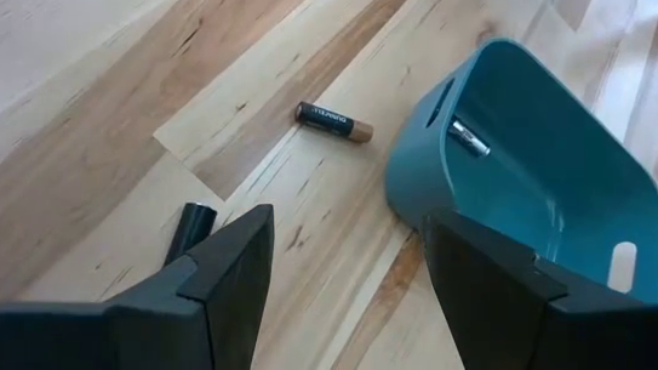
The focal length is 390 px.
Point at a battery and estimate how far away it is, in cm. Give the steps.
Location: (333, 121)
Opposite edges: (296, 110), (371, 135)
Span in pixels = sqrt((371 - 296)^2 + (135 - 110)^2) = 79 px
Actual span ≈ 4.4 cm
Depth = focal length * actual span / span in pixels = 390 * 4.4 / 79 = 21.7 cm
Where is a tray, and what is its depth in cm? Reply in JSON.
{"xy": [533, 181], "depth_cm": 26.8}
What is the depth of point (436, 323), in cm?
21.5
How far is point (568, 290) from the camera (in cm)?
6.1
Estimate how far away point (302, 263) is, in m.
0.191
